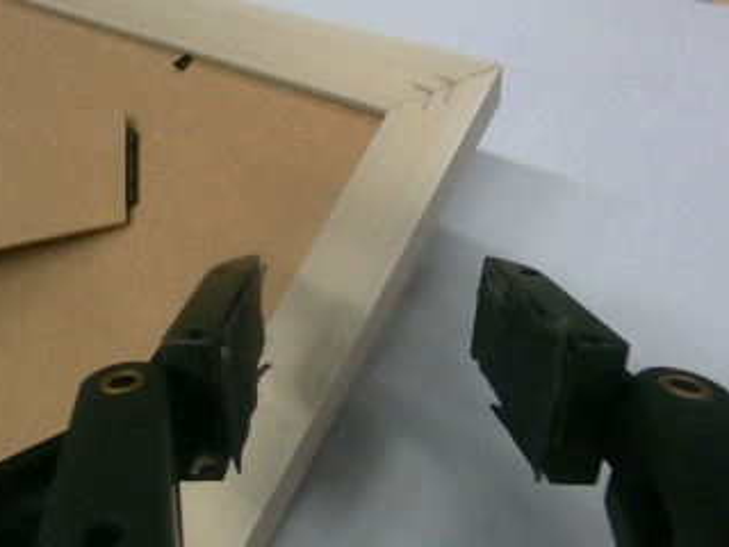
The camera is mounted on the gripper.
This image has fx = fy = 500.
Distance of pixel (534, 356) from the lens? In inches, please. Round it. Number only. 3
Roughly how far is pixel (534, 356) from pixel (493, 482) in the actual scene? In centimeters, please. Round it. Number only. 8
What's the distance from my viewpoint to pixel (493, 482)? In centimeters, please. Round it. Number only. 14
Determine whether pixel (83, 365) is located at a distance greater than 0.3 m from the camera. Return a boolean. False
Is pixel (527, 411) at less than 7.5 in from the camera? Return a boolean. True
